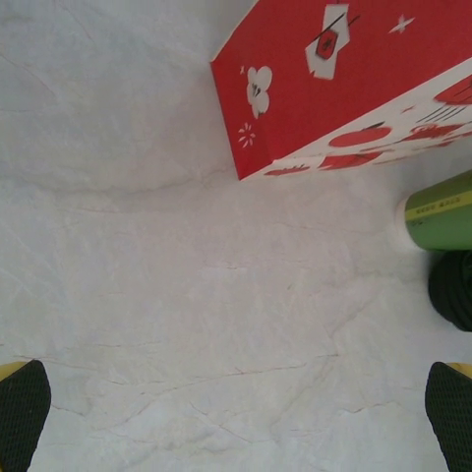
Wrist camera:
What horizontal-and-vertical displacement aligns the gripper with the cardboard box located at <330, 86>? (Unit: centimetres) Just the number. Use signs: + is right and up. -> (+5.6, +5.3)
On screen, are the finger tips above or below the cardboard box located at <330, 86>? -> below
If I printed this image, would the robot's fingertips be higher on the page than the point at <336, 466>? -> yes
